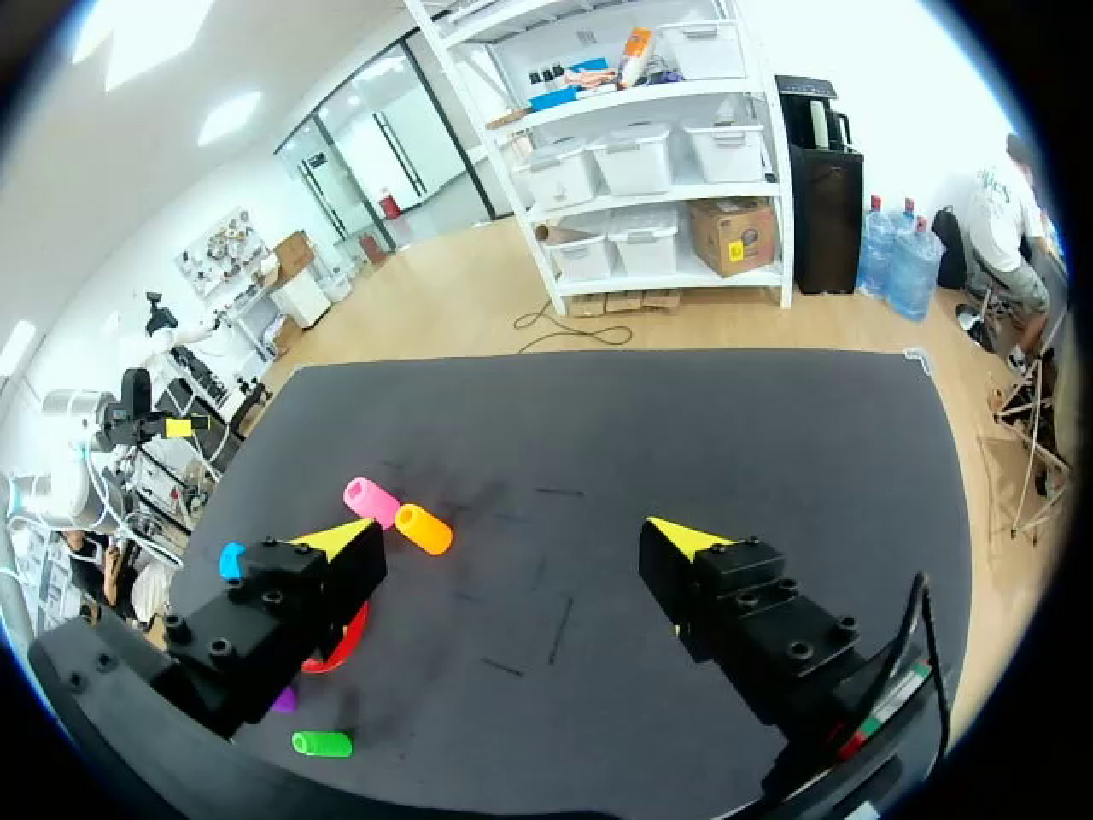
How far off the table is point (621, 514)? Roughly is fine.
0 centimetres
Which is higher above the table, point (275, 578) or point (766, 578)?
point (275, 578)
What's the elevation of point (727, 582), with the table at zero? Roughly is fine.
19 centimetres
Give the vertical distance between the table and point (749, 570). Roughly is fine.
19 centimetres
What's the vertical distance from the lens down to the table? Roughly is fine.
28 centimetres
